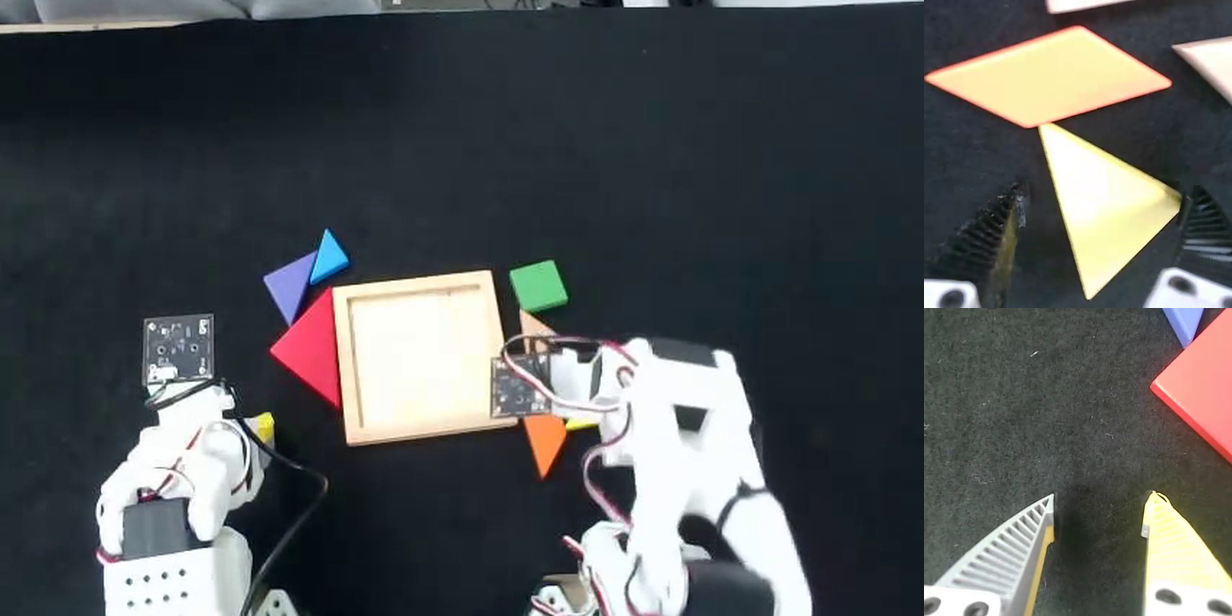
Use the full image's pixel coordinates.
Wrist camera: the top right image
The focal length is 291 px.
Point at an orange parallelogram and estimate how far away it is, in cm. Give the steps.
Position in the image: (1046, 76)
Edges: (1035, 38), (1059, 119)
Apparent size = √((1059 - 1035)² + (119 - 38)²) = 84 px
Physical size ≈ 2.8 cm
Depth = focal length × physical size / apparent size = 291 × 2.8 / 84 = 9.7 cm
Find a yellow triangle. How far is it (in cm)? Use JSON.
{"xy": [1107, 212], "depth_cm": 12.7}
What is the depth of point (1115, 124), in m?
0.112
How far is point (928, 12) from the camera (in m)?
0.085
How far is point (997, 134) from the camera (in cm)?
10.7
